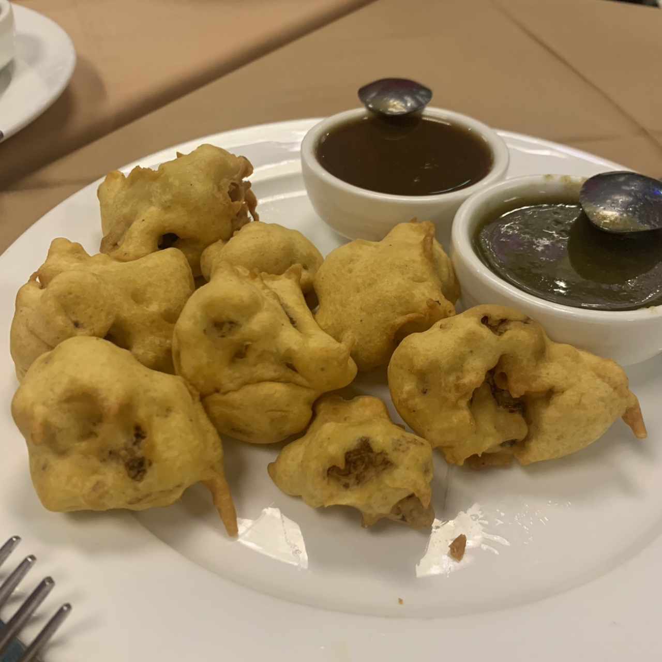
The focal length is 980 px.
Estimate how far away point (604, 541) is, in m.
0.275
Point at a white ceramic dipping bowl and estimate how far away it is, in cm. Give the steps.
Position in the image: (389, 207)
Edges: (309, 195), (506, 169)
Apparent size = √((506 − 309)² + (195 − 169)²) = 199 px
True size ≈ 6.9 cm
Distance = focal length × true size / apparent size = 980 × 6.9 / 199 = 34.0 cm
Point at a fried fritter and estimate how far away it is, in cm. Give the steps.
Position in the image: (506, 390)
Edges: (389, 373), (638, 410)
Apparent size = √((638 − 389)² + (410 − 373)²) = 252 px
True size ≈ 7.3 cm
Distance = focal length × true size / apparent size = 980 × 7.3 / 252 = 28.4 cm
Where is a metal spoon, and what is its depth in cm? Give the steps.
Position in the image: (394, 96)
Edges: (359, 96), (432, 96)
Apparent size = 432 − 359 = 73 px
True size ≈ 2.8 cm
Distance = focal length × true size / apparent size = 980 × 2.8 / 73 = 37.6 cm
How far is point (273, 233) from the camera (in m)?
0.314
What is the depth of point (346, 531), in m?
0.277
